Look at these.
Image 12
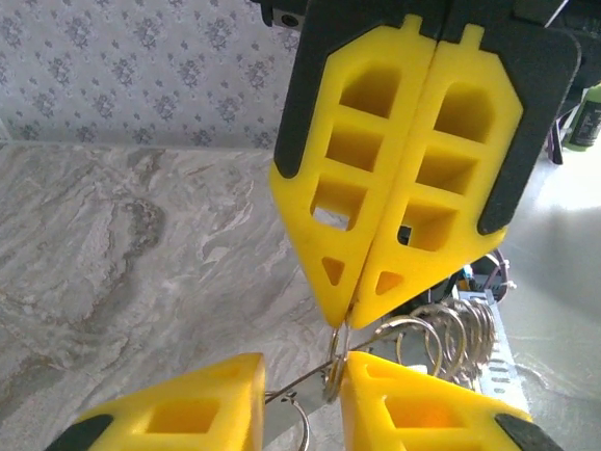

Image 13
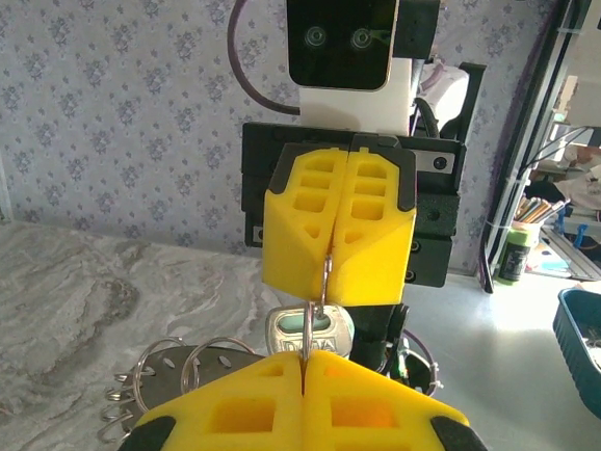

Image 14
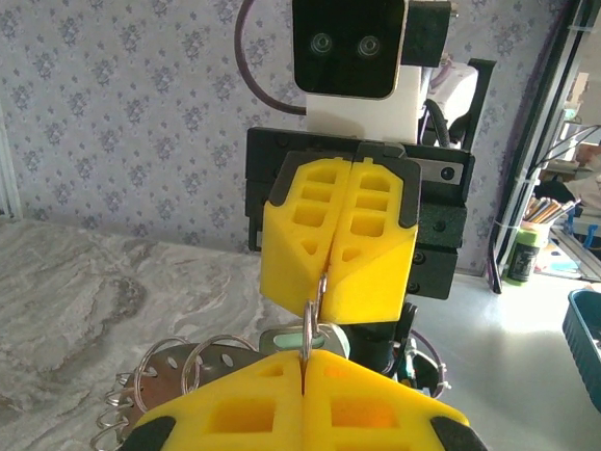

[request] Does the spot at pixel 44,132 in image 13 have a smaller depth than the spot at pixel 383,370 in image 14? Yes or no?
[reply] no
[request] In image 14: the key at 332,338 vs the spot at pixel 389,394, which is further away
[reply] key at 332,338
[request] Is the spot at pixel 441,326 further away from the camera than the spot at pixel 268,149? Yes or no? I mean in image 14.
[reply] yes
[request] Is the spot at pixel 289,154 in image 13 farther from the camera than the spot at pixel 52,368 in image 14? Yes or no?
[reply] no
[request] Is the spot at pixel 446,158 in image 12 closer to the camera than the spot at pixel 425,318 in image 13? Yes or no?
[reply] yes
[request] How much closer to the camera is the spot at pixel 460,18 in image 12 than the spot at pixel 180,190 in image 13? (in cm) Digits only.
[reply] 74.8
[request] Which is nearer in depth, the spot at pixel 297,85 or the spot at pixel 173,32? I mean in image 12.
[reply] spot at pixel 297,85
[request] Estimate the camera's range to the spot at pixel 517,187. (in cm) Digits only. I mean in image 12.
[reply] 8.2
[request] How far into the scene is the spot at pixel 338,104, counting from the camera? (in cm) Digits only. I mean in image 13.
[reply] 18.5
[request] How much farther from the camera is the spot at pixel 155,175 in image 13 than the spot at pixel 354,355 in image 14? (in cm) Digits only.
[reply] 31.2
